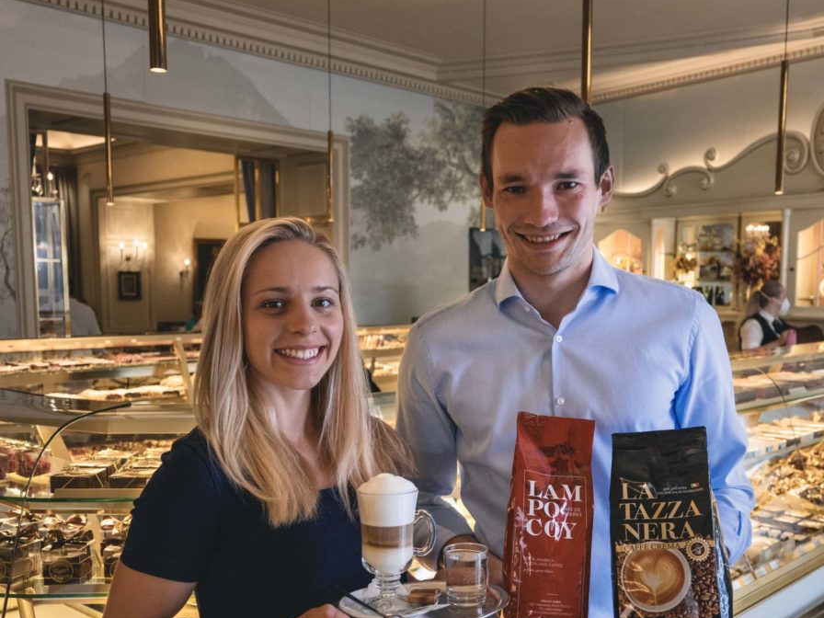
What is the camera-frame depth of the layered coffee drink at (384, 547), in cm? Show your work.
Edge pixels: (361, 550), (413, 550)
Physical size across the view ~ 7.4 cm
Size in the image = 413 - 361 = 52 px
Focal length ~ 830 px
Distance = focal length * physical size / size in the image = 830 * 7.4 / 52 = 118.1 cm
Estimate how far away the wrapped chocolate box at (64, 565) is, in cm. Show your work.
Edge pixels: (41, 565), (92, 565)
Physical size across the view ~ 11.8 cm
Size in the image = 92 - 41 = 51 px
Distance = focal length * physical size / size in the image = 830 * 11.8 / 51 = 192.0 cm
